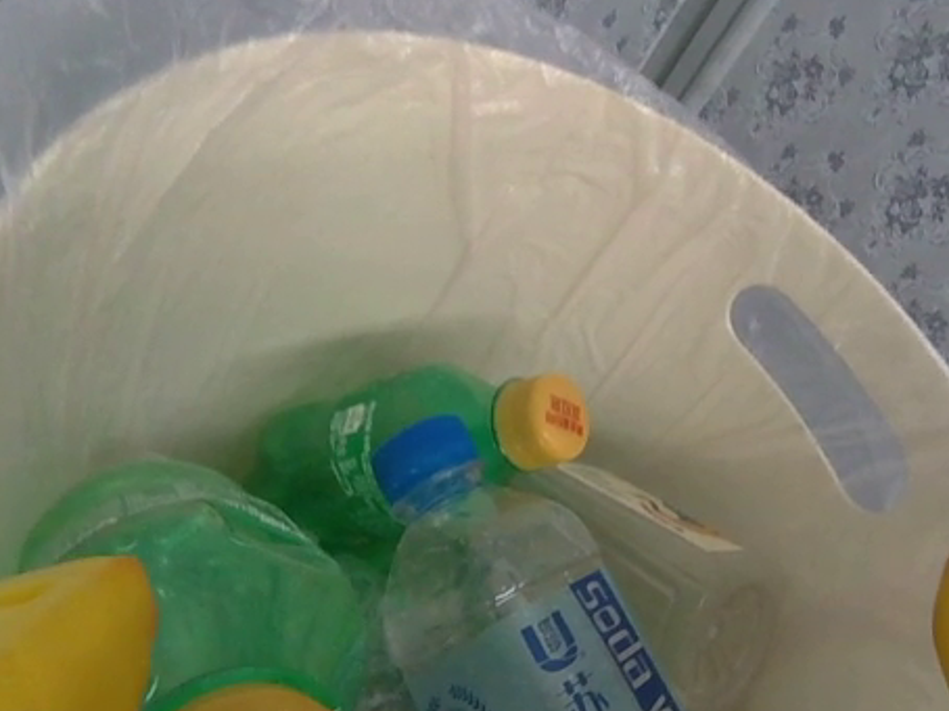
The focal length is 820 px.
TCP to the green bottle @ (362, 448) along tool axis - 15.2 centimeters
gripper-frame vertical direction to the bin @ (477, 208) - Down
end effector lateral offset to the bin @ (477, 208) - Left 2.2 centimeters
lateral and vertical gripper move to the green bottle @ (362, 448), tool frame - Left 5.8 centimeters, then down 9.1 centimeters
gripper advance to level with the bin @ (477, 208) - 21.5 centimeters
